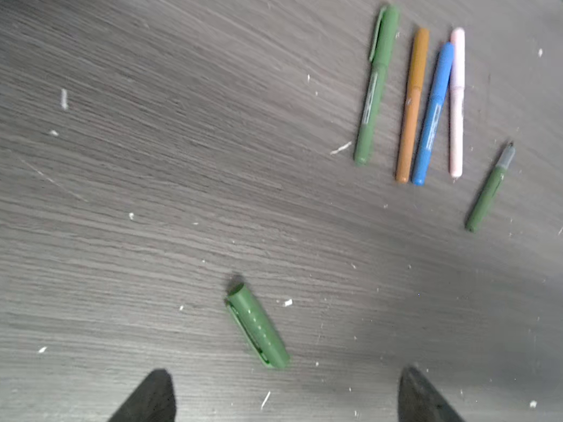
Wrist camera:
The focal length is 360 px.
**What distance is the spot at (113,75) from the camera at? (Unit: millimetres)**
199mm

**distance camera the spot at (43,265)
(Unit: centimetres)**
18.0cm

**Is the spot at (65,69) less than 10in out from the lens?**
yes

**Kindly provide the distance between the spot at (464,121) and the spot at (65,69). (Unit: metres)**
0.353m

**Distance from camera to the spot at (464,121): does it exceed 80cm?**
no

